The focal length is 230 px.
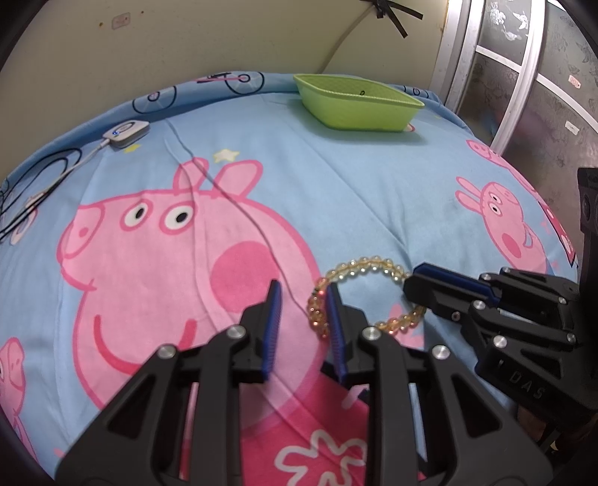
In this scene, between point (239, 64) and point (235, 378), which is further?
point (239, 64)

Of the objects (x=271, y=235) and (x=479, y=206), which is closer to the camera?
(x=271, y=235)

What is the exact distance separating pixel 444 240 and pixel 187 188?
0.221 m

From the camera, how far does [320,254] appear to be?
0.147 metres

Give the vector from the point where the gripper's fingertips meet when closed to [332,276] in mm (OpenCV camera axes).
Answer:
(19, -12, 5)

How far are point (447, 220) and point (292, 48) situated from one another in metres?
0.402

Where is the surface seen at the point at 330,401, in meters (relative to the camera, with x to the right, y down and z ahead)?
(0.014, 0.080, 0.091)

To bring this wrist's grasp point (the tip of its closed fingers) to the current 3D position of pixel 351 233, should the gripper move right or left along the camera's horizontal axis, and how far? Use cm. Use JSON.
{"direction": "right", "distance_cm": 3.5}

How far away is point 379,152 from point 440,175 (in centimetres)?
7.8

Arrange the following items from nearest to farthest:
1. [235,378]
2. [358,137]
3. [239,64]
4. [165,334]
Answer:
[235,378], [165,334], [358,137], [239,64]

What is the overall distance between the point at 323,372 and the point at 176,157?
237mm

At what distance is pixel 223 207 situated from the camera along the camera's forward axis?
16.7 centimetres

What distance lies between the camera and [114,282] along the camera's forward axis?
0.383ft

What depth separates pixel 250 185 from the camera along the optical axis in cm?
18.5

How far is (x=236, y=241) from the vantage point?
14.8 centimetres

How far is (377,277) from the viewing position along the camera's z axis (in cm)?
13.7

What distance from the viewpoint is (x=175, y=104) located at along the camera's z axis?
0.291 m

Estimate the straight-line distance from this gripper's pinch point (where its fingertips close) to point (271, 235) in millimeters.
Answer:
48

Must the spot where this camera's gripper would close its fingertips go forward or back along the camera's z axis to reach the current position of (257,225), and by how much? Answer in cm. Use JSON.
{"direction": "forward", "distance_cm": 2.7}

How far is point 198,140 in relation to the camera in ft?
0.770

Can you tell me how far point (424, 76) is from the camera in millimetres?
473

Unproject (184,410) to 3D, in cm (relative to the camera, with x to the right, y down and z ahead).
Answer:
(-3.9, 5.7, 5.3)

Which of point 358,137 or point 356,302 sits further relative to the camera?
point 358,137

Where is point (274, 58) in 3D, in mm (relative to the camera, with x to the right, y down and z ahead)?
(-51, -332, 333)

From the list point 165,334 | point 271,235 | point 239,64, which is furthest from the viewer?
point 239,64

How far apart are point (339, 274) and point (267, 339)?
7.1 centimetres

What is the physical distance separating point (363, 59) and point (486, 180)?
0.370 meters
